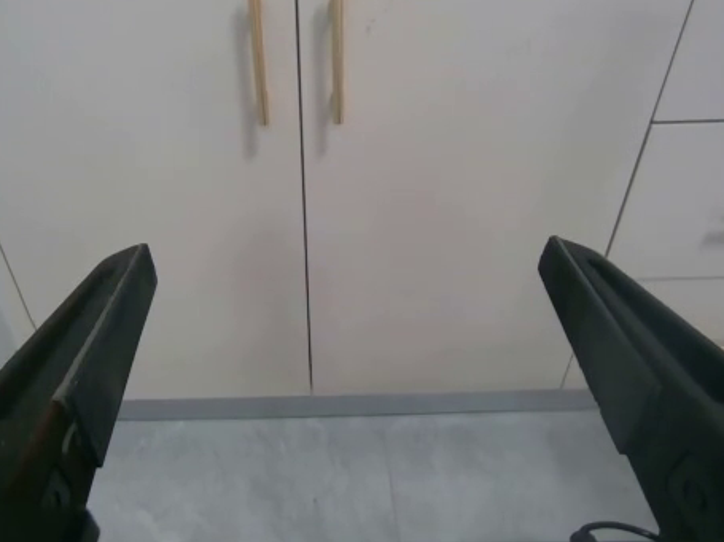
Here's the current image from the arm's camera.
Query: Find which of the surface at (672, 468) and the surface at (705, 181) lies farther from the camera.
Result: The surface at (705, 181)
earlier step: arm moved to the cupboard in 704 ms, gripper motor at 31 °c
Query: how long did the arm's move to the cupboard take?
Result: 704 ms
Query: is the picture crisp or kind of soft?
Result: a bit soft and hazy
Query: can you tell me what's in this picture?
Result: two dark gripper fingers are open in front of white cabinet doors with light-coloured handles, above a grey floor.
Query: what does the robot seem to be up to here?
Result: maybe approaching a cabinet to open it
